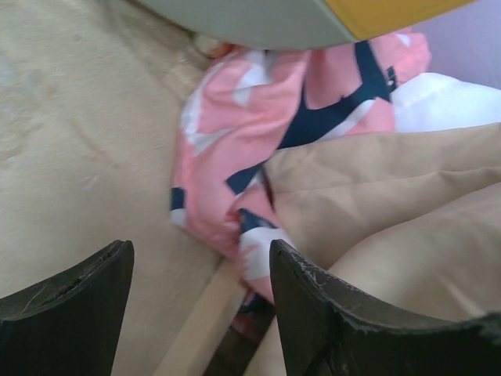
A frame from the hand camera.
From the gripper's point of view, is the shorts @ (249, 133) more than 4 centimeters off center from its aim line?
no
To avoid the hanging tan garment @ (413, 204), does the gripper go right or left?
left
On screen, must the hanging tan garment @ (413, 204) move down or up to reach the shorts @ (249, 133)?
up
